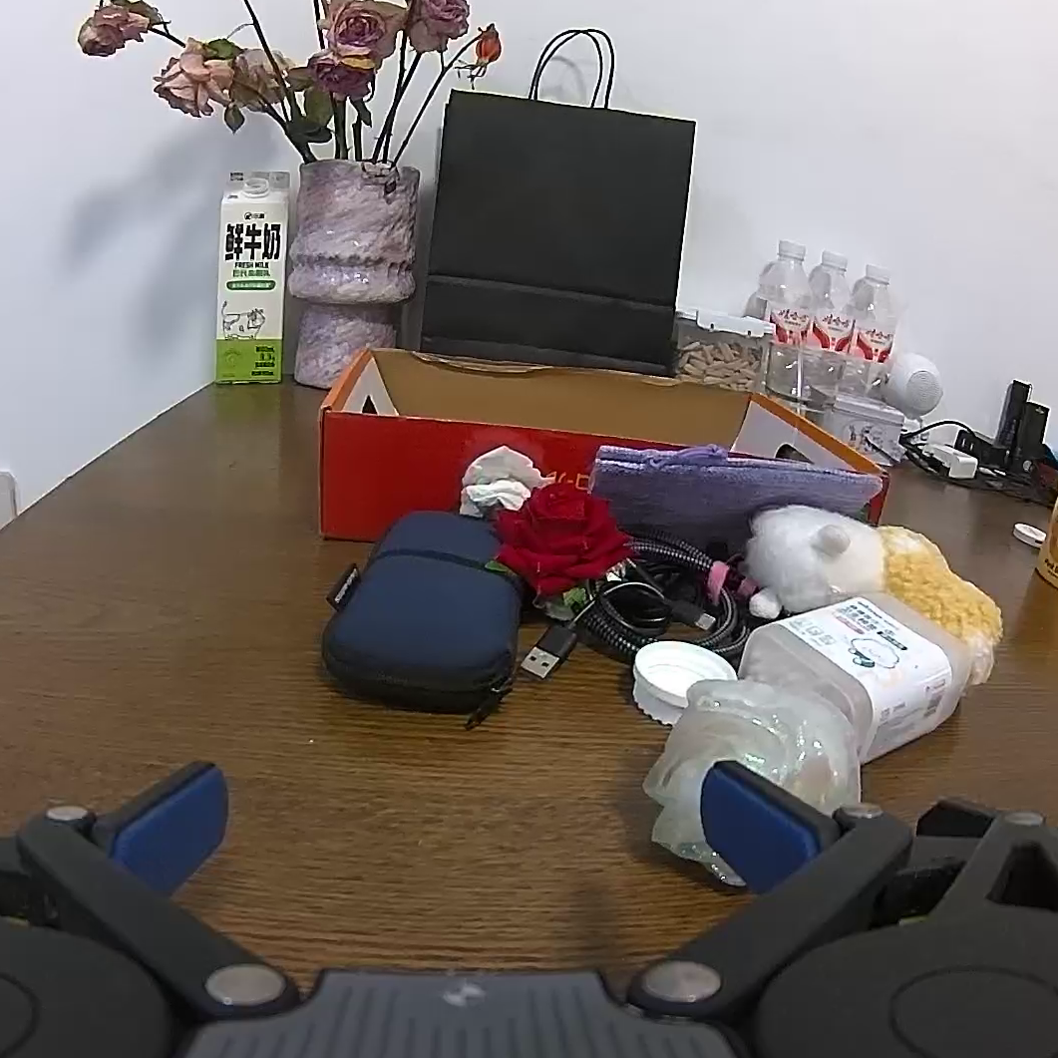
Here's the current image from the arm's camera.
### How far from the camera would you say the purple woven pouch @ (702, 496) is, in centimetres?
34.4

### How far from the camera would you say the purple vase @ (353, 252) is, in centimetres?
68.4

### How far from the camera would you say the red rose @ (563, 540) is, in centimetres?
32.0

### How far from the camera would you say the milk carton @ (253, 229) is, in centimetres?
69.8

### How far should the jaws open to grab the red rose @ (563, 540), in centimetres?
5.2

